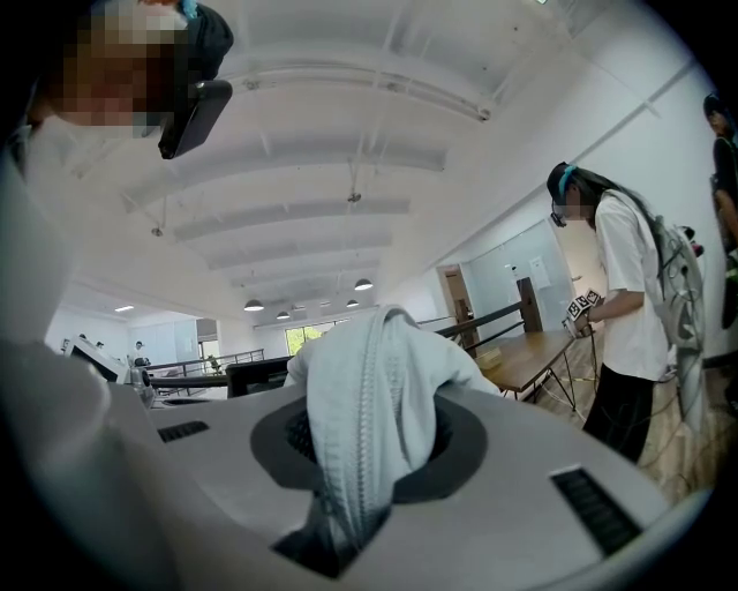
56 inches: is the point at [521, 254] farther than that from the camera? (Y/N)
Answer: Y.
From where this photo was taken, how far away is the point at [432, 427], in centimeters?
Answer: I'd say 6.6 centimeters.
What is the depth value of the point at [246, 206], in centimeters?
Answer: Estimated at 284.8 centimeters.
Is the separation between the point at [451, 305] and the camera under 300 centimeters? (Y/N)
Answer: N.
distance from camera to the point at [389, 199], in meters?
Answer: Depth: 3.703 meters.
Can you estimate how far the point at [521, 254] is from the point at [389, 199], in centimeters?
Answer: That's roughly 331.8 centimeters.
